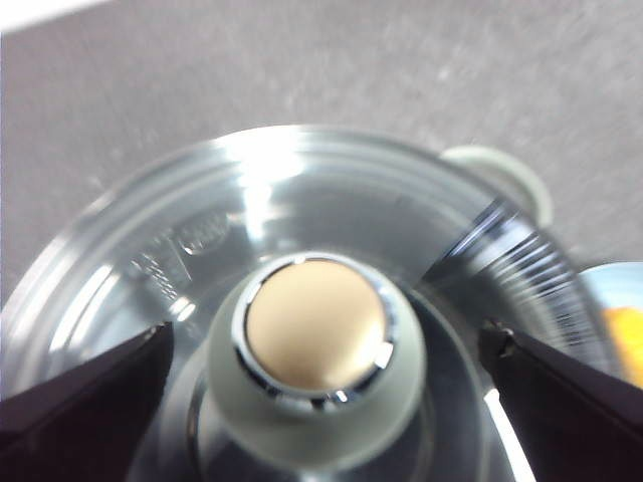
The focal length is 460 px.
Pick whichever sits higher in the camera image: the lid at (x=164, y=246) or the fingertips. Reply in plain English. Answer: The lid at (x=164, y=246) is higher in the camera image.
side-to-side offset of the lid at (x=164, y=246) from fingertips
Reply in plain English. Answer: 0.077 m left to line up with the lid at (x=164, y=246).
